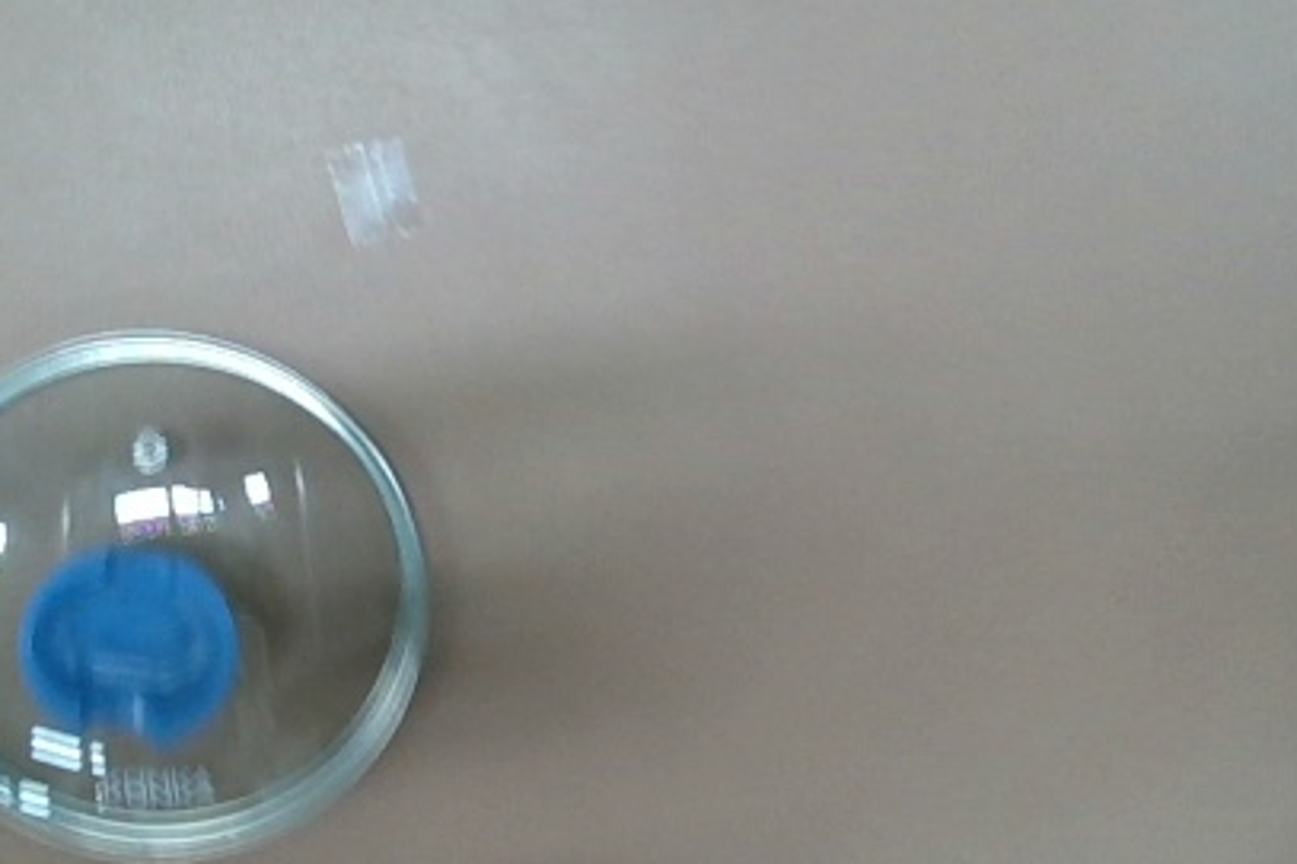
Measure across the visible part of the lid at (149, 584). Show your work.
Physical span ≈ 17.7 cm
Edges: (70, 346), (237, 848)
Span in pixels = √((237 - 70)² + (848 - 346)²) = 529 px
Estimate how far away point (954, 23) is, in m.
0.405
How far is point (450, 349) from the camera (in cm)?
40.3
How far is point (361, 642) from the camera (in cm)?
41.3
